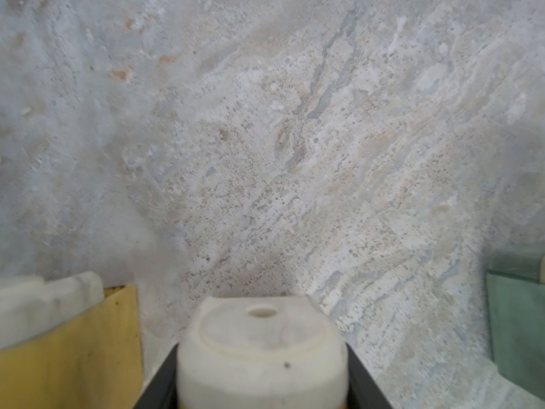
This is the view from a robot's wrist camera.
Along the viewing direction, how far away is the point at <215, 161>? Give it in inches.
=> 5.9 in
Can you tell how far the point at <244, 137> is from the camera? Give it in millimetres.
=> 153 mm
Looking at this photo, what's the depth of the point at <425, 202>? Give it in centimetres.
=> 16.3 cm
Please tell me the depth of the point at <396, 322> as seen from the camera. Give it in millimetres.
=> 155 mm
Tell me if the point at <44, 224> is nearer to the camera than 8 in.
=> yes
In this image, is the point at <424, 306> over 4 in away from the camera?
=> yes
